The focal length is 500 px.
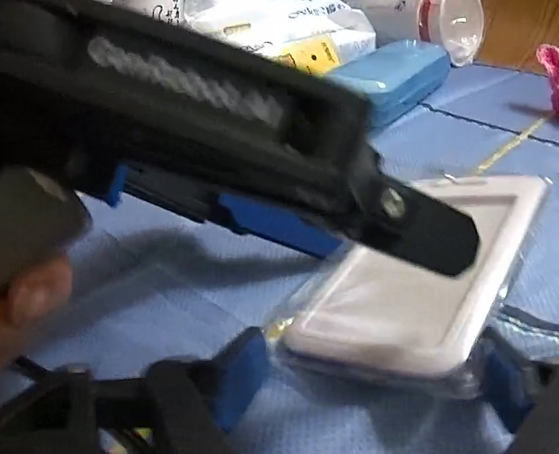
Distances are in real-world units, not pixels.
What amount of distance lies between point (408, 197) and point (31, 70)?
0.082 metres

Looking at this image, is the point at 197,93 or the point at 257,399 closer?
the point at 197,93

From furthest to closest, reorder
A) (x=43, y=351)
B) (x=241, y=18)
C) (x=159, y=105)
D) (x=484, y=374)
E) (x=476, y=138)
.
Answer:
(x=241, y=18), (x=476, y=138), (x=43, y=351), (x=484, y=374), (x=159, y=105)

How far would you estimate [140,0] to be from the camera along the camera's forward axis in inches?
19.94

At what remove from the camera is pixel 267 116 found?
0.275 feet

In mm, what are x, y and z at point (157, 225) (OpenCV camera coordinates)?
(-60, -1, 240)

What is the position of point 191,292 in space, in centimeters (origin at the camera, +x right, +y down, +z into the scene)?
(-3.5, 2.6, 19.6)

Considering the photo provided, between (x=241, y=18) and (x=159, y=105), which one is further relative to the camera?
(x=241, y=18)

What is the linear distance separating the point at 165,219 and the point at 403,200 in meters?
0.159

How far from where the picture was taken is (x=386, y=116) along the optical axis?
0.300 m

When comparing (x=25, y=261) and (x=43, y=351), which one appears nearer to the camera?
(x=25, y=261)

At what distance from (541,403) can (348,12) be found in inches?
14.63

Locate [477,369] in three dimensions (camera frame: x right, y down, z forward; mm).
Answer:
(48, 36, 114)

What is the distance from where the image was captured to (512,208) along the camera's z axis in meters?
0.166

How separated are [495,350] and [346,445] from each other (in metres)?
0.052

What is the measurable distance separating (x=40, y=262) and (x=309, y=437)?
0.287ft

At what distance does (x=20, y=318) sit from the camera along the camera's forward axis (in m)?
0.115

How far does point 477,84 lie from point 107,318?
1.157 feet

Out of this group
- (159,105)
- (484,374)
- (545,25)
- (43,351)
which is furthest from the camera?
(545,25)

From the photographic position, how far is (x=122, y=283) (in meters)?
0.205

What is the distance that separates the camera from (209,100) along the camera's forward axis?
8.2 centimetres

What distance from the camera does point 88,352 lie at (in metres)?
0.172

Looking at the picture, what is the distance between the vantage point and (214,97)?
8.3 cm
